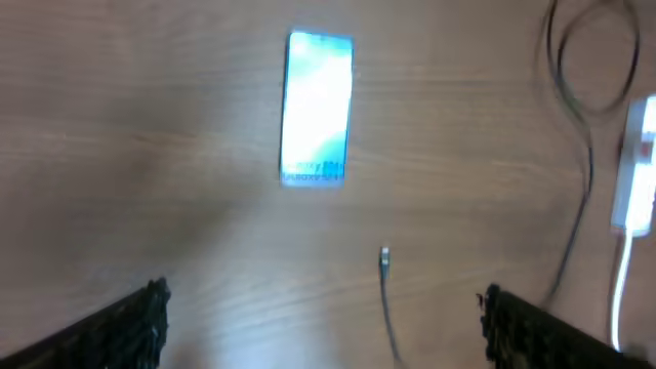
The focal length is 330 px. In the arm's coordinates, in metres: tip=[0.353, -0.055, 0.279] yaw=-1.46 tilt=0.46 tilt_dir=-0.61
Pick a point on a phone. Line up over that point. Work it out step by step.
Phone: at (320, 52)
Going straight down, the gripper lands at: (246, 186)
Offset right in the image ≈ 0.081 m
Offset up in the image ≈ 0.147 m
Image right, in the arm's axes = (cos(yaw), sin(yaw)) = (cos(-1.46), sin(-1.46)) = (0.111, -0.994)
Image up, in the arm's axes = (-sin(yaw), cos(yaw)) = (0.994, 0.111)
Move = offset right × image right + offset up × image up = 0.081 × (0.111, -0.994) + 0.147 × (0.994, 0.111) = (0.155, -0.064) m
Goal = tip + move = (0.353, -0.055) + (0.155, -0.064) = (0.508, -0.119) m
Distance to move = √(0.155² + (-0.064)²) = 0.168 m
Lined up to begin with (within 0.02 m)? 0.168 ≥ 0.02, so no
